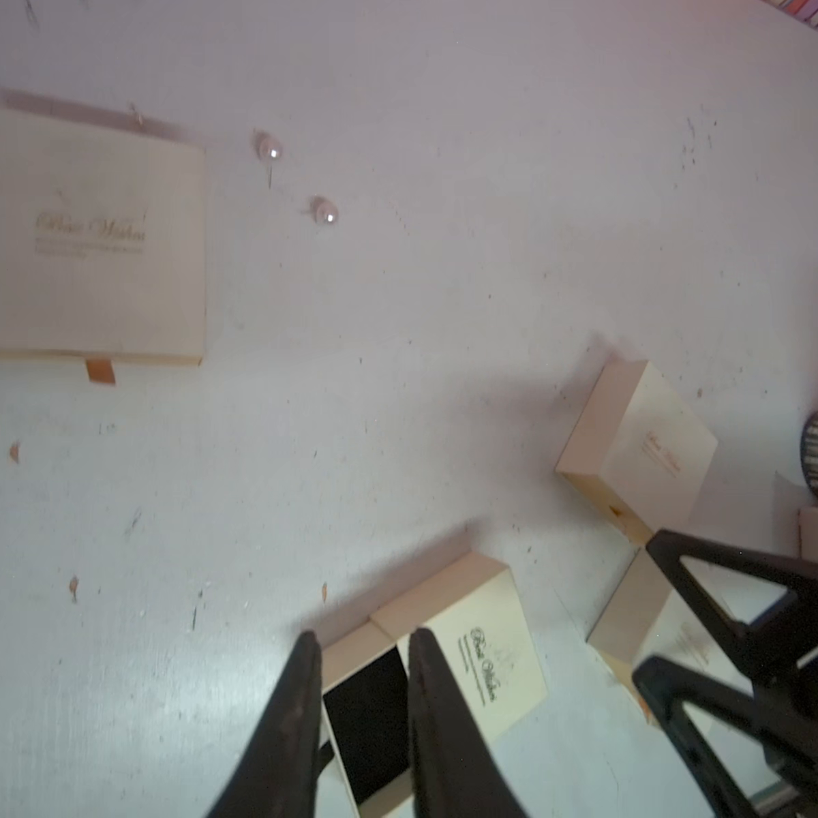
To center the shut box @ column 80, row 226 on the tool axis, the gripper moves 0.115 metres to the left and 0.063 metres up.
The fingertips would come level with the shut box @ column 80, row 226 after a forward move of 0.138 metres.
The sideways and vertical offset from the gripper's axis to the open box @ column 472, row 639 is 0.064 metres to the right and 0.135 metres down.
